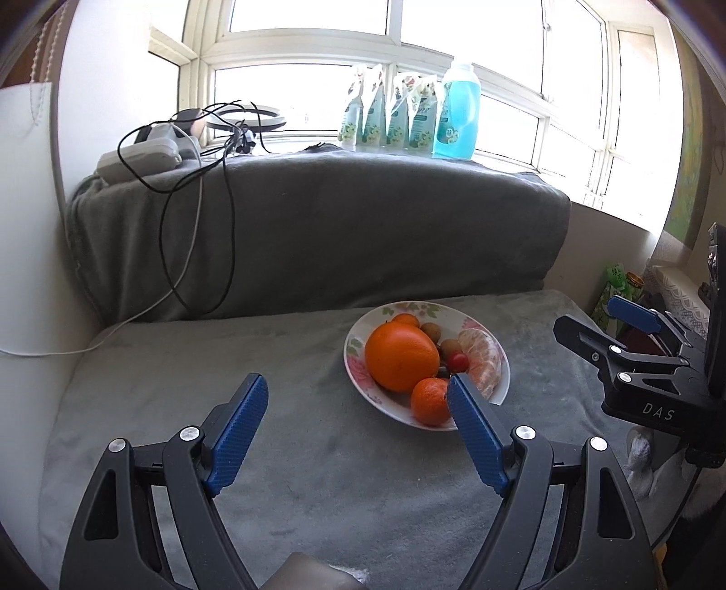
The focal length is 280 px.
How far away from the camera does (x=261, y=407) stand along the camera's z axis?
0.107m

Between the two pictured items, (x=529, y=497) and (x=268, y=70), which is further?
(x=268, y=70)

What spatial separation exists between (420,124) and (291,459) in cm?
76.8

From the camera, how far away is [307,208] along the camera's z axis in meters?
0.311

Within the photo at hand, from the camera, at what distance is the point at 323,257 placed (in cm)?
35.5

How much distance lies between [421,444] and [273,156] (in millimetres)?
345

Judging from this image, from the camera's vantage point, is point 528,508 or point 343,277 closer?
point 528,508

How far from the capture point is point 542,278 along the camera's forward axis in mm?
482

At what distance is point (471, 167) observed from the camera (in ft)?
1.167

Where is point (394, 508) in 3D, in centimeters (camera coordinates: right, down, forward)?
(2.9, 16.3, 17.6)

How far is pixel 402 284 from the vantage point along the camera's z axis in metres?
0.413

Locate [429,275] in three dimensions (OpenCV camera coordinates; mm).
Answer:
(108, -41, 414)

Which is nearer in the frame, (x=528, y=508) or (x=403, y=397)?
(x=528, y=508)

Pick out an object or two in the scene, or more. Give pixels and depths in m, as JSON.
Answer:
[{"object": "floral plate", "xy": [495, 395], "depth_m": 0.241}]

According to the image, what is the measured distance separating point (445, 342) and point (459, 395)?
0.708ft

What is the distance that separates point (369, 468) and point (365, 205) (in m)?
0.285

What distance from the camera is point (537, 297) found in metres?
0.436

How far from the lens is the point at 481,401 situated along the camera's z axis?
0.090 m
